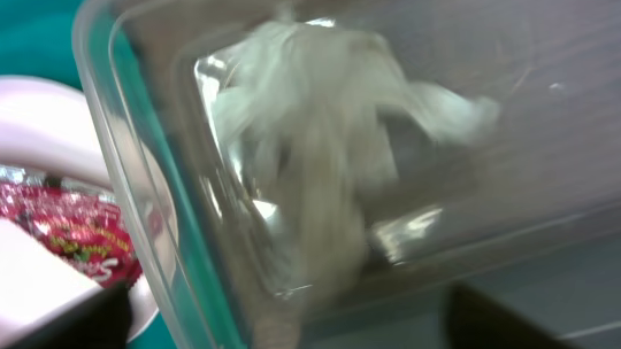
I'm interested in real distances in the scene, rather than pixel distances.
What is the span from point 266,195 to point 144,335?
135 millimetres

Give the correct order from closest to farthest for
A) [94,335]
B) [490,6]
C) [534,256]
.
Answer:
[94,335] < [490,6] < [534,256]

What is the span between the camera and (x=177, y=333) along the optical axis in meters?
0.15

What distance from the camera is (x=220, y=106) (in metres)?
0.23

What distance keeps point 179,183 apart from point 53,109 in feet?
0.28

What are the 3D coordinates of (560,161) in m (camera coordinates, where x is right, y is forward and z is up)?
(0.155, 0.239, 0.008)

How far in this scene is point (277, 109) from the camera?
0.23 meters

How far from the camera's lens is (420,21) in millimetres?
225

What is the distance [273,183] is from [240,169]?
22 mm

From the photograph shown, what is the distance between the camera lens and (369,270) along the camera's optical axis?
249 millimetres

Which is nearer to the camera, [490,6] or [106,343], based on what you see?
[106,343]

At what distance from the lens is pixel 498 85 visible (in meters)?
0.23

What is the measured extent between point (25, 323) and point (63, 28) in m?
0.20

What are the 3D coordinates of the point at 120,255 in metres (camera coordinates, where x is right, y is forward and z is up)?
(-0.124, 0.236, -0.053)

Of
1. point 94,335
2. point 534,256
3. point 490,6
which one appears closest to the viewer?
point 94,335

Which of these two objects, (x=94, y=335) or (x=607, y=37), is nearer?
(x=94, y=335)

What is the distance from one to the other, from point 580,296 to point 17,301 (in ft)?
1.22

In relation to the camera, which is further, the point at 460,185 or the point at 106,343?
the point at 460,185

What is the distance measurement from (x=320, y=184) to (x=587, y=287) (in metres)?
0.18

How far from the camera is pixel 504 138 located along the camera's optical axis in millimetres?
237

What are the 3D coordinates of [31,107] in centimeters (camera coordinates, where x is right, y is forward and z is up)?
(-16.9, 21.3, 4.1)

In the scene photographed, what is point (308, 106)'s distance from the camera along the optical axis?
0.752 ft

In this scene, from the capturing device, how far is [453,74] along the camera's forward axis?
0.756ft
